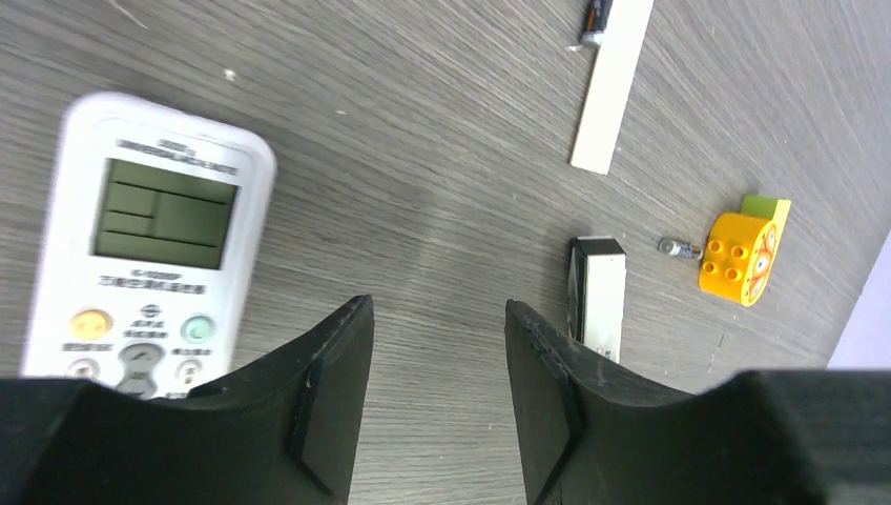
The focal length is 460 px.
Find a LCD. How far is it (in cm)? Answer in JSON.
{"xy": [165, 218], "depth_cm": 12.0}
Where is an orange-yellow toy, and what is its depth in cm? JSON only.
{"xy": [744, 237], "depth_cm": 31.6}
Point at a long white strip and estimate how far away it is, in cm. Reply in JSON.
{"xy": [604, 121], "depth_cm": 23.5}
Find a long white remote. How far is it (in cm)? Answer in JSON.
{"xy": [165, 174], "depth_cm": 11.7}
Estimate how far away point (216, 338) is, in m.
0.14
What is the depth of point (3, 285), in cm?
12.1
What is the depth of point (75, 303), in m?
0.11
